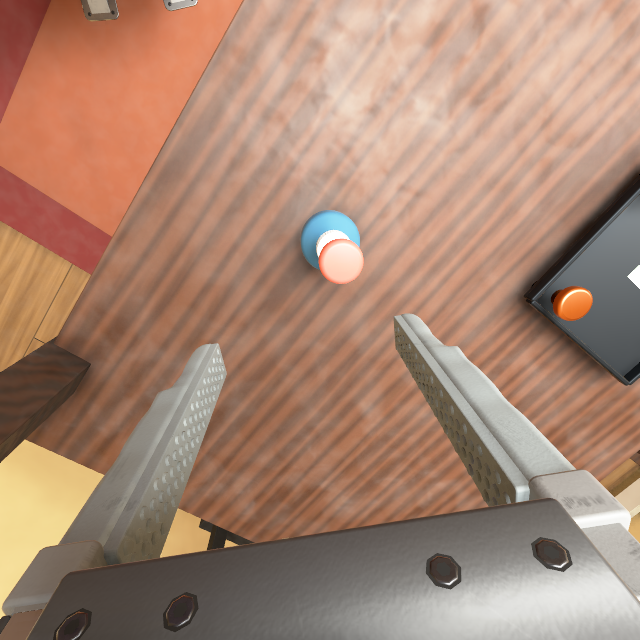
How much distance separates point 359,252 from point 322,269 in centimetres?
3.0

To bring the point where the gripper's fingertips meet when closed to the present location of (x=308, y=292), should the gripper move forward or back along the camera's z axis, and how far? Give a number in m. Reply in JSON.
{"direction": "forward", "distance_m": 0.228}

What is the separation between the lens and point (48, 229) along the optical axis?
1.084 m

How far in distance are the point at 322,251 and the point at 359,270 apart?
32 millimetres

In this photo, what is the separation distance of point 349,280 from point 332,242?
0.032 m

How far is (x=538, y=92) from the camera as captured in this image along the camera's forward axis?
338 millimetres

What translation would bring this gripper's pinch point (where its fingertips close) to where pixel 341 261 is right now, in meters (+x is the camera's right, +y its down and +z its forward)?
(0.021, -0.056, 0.099)

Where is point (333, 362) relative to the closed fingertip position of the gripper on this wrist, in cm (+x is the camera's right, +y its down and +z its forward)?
(2.2, 3.9, 26.2)

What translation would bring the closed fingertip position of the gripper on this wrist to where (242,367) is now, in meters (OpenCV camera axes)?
(-0.087, 0.045, 0.257)

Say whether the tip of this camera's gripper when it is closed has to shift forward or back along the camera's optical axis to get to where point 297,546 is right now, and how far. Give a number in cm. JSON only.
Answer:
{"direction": "back", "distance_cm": 11.2}

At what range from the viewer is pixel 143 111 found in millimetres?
985

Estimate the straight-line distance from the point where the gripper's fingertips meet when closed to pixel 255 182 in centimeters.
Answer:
24.3

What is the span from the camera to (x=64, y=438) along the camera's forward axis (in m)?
0.445

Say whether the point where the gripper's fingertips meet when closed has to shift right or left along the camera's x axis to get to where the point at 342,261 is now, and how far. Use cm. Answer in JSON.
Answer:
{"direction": "right", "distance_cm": 2.2}

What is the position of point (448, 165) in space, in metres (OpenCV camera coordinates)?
(0.129, -0.155, 0.357)

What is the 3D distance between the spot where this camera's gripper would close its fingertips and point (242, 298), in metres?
0.243

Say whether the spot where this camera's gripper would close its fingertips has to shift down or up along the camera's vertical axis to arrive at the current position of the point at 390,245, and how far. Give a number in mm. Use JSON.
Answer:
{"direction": "up", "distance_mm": 92}

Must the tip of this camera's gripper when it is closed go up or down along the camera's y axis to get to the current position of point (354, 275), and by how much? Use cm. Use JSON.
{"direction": "up", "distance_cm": 4.6}

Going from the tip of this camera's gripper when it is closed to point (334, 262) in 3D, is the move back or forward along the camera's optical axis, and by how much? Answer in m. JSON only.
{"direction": "forward", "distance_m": 0.099}

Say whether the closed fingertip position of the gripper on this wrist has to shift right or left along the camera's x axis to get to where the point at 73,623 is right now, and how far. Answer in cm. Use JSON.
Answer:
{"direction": "left", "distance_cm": 2.9}
